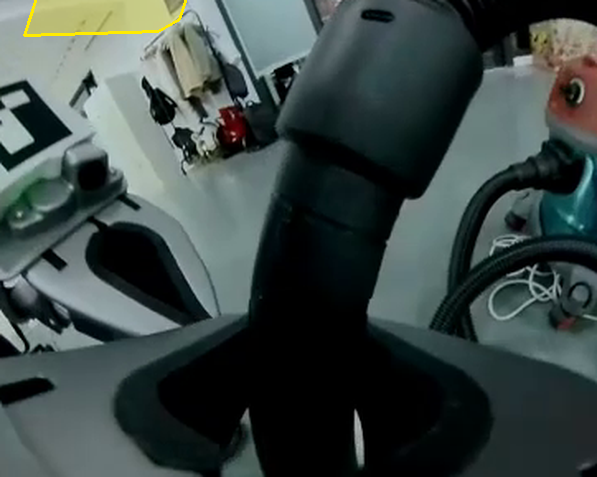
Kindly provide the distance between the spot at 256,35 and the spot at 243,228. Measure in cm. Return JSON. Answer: {"value_cm": 240}
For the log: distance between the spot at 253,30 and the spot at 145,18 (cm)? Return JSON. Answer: {"value_cm": 137}
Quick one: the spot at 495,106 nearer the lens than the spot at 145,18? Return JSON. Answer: {"value": true}
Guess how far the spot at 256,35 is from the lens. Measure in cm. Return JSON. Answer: {"value_cm": 219}
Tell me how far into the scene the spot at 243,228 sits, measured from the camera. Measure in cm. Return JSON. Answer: {"value_cm": 119}
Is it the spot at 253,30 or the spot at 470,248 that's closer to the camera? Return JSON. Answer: {"value": "spot at 470,248"}
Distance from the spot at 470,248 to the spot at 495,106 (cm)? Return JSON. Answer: {"value_cm": 139}
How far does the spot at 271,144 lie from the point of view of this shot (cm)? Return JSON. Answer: {"value_cm": 233}
